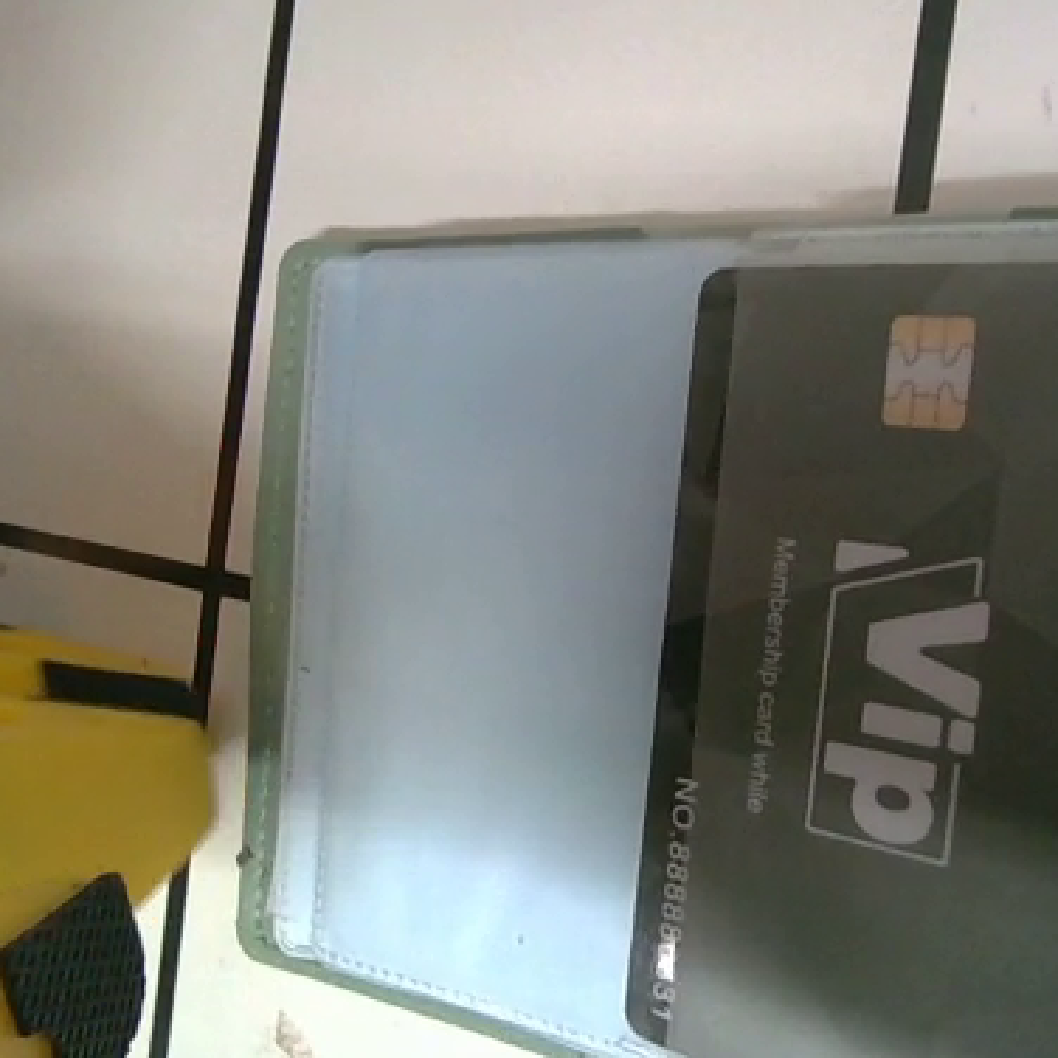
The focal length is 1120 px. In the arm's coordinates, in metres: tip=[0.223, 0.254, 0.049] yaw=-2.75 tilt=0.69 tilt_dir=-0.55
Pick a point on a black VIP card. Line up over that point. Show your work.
Black VIP card: at (958, 685)
Going straight down, the gripper lands at: (778, 868)
Error right in the picture ≈ 0.020 m
Error up in the picture ≈ 0.020 m
Picture right, in the arm's axes = (cos(yaw), sin(yaw)) = (cos(-2.75), sin(-2.75)) = (-0.924, -0.382)
Picture up, in the arm's axes = (-sin(yaw), cos(yaw)) = (0.382, -0.924)
Move = error right · picture right + error up · picture up = 0.020 · (-0.924, -0.382) + 0.020 · (0.382, -0.924) = (-0.011, -0.026) m
New position = tip + move = (0.223, 0.254) + (-0.011, -0.026) = (0.212, 0.228) m
Length of the move = √((-0.011)² + (-0.026)²) = 0.028 m
Already lined up (within 0.02 m)? 0.028 ≥ 0.02, so no
